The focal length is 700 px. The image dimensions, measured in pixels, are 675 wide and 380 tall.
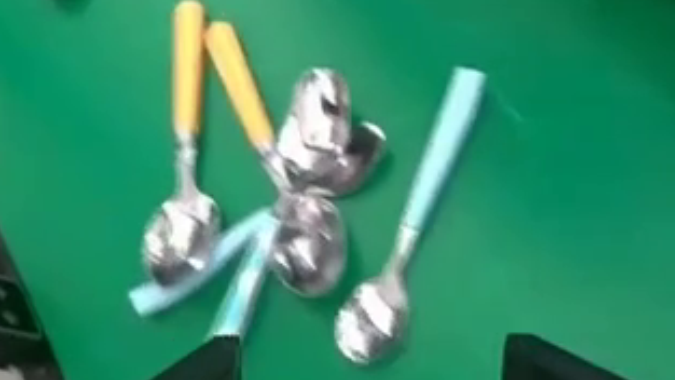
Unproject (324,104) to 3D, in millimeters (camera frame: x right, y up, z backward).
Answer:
(-7, 43, -366)

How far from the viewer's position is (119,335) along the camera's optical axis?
0.367 metres

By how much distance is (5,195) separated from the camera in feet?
1.409

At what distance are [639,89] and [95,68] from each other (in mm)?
320

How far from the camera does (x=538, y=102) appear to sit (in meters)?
0.356

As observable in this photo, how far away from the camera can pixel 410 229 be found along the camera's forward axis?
0.341 m

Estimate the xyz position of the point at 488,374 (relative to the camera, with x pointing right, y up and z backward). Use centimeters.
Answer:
(6.7, -8.2, -30.9)

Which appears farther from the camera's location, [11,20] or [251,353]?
[11,20]

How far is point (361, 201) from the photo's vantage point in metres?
0.360

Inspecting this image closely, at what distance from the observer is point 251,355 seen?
0.343 m

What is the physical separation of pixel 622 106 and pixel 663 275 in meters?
0.084

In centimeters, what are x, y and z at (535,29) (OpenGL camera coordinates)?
(10.2, 8.2, -37.3)

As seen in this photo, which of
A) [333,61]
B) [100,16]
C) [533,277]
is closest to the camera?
[533,277]

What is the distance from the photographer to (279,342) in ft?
1.120

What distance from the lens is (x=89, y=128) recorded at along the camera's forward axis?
0.433m

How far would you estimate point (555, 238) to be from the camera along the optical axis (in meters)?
0.326

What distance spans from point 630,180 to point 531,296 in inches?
2.77

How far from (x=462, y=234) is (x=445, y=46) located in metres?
0.108

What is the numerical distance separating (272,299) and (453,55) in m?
0.160

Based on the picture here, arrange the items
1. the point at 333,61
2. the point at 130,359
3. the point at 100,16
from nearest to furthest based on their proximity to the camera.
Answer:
the point at 130,359 → the point at 333,61 → the point at 100,16

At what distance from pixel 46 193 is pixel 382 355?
23.5 cm

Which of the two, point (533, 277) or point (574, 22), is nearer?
point (533, 277)

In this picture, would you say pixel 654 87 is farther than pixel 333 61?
No
